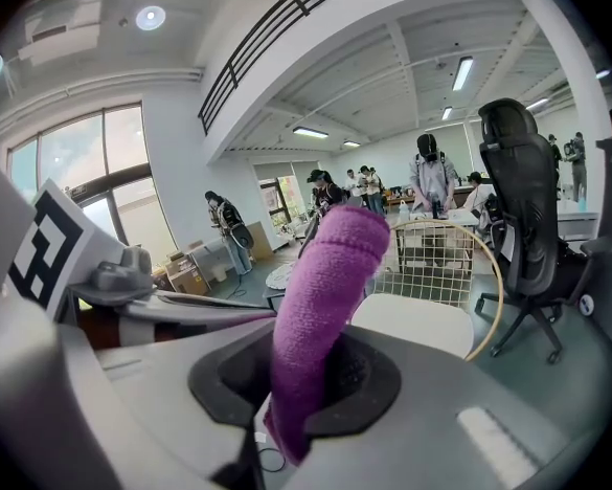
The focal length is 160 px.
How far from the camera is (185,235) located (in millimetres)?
2730

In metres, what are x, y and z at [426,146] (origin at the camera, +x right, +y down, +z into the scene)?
(1.066, -0.859, 1.066)

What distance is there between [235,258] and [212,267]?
585 millimetres

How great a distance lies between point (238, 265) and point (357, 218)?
283.2cm

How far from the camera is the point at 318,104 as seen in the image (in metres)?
2.357

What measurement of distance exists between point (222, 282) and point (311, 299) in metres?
3.024

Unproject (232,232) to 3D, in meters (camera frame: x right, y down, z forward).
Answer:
(-1.085, -0.178, 2.198)

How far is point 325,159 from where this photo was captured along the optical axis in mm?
5595

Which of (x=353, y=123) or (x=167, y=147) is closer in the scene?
(x=167, y=147)

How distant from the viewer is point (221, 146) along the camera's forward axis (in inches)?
96.58

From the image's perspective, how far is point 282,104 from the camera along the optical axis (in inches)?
79.97

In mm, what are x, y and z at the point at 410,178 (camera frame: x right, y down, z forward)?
(1097, -687, 1418)

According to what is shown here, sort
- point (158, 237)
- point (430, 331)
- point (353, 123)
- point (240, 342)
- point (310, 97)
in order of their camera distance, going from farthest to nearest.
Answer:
1. point (353, 123)
2. point (158, 237)
3. point (310, 97)
4. point (430, 331)
5. point (240, 342)

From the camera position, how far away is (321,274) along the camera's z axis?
0.071m

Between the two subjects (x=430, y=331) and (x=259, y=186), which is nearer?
(x=430, y=331)

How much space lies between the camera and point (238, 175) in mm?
3545

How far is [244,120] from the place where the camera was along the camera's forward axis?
192.8 centimetres

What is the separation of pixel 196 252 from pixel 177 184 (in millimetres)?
1525

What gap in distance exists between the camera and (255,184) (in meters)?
3.933

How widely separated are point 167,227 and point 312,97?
3726 millimetres

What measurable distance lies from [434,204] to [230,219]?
96.34 inches

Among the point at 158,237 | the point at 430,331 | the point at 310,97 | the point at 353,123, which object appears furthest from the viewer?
the point at 353,123

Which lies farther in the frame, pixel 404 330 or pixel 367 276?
pixel 404 330
